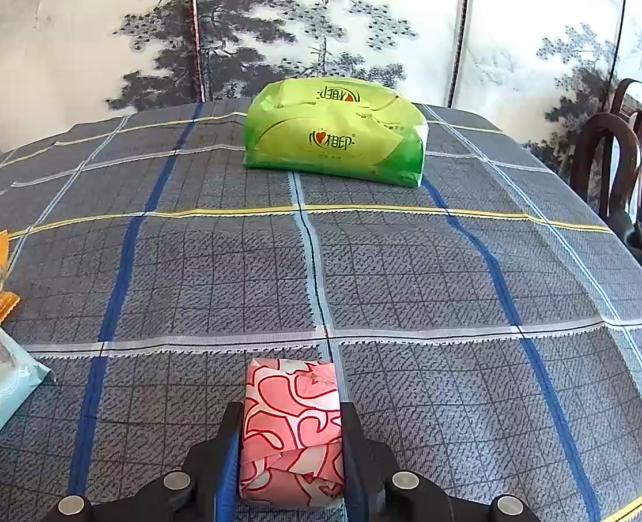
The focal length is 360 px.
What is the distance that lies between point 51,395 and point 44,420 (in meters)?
0.013

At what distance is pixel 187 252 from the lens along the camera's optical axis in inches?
7.43

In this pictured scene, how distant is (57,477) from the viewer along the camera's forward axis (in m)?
0.088

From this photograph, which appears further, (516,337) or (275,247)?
(275,247)

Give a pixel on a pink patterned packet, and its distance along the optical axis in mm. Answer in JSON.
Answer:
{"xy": [293, 433], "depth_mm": 94}

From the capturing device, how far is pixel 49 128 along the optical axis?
520 mm

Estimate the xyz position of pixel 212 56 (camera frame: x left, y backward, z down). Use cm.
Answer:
(17.0, -51.2, -35.4)

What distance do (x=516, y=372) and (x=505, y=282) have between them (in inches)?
2.51

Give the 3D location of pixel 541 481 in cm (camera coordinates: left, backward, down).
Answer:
(-9.3, -10.3, 8.3)

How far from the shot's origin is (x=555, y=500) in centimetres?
9.5

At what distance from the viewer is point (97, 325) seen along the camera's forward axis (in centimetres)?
14.7

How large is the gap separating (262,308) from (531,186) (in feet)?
0.982

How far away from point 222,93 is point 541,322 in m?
0.588

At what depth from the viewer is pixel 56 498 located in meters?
0.082

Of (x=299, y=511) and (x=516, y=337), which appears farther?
(x=516, y=337)

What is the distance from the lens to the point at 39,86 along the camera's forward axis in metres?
0.457

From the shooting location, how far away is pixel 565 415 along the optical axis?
12.6 centimetres

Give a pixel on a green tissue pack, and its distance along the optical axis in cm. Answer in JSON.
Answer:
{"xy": [336, 133], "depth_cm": 24.2}

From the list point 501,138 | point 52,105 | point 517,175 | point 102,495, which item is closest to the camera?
point 102,495
